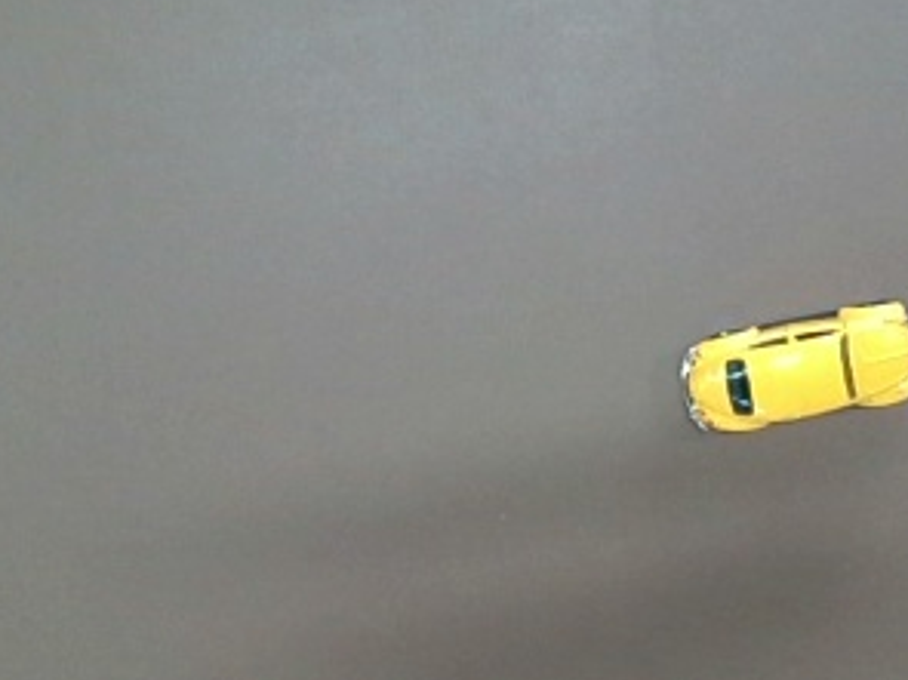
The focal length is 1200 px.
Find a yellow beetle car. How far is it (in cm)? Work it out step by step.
Location: (755, 380)
Edge pixels: (792, 322), (809, 416)
Size in pixels = sqrt((809 - 792)^2 + (416 - 322)^2) = 96 px
Real size ≈ 4.3 cm
Depth = focal length * real size / size in pixels = 1200 * 4.3 / 96 = 53.8 cm
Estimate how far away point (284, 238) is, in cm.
55.8
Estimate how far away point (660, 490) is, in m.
0.576
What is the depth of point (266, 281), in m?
0.562
